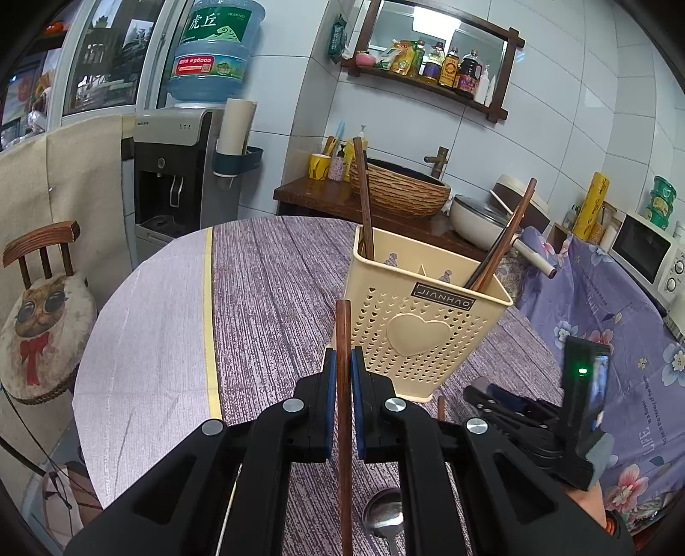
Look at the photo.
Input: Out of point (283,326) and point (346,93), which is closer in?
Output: point (283,326)
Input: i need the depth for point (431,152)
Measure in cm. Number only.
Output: 103.7
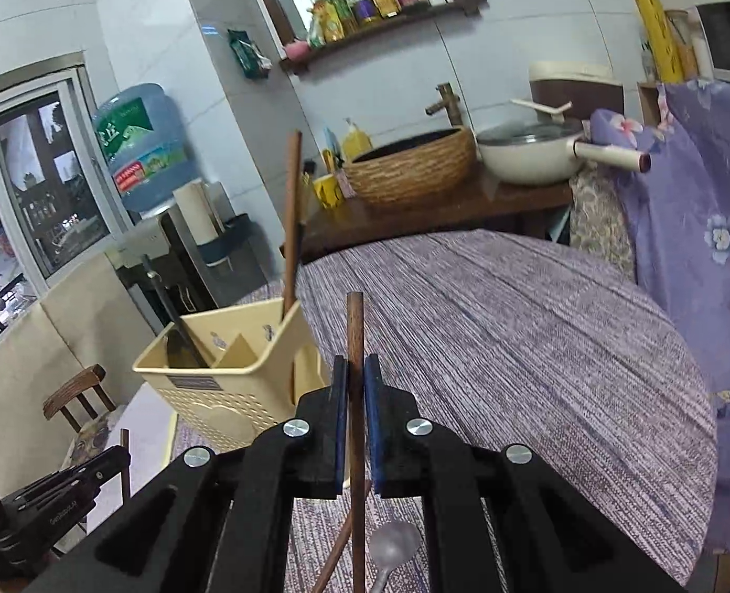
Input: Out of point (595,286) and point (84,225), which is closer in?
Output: point (595,286)
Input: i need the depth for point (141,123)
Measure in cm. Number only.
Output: 64.7
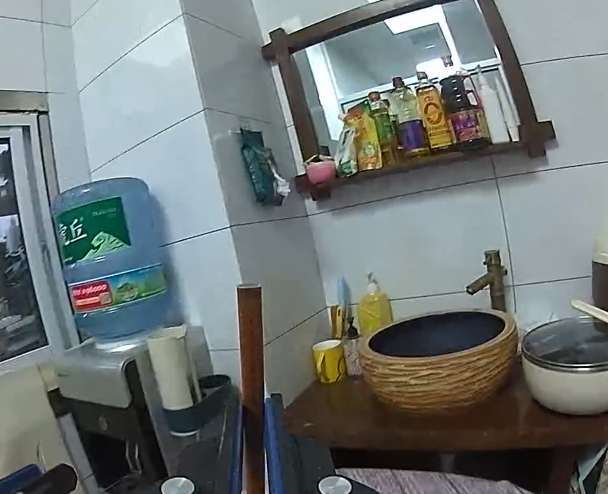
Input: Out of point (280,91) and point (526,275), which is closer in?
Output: point (526,275)
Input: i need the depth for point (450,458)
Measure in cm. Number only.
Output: 71.7
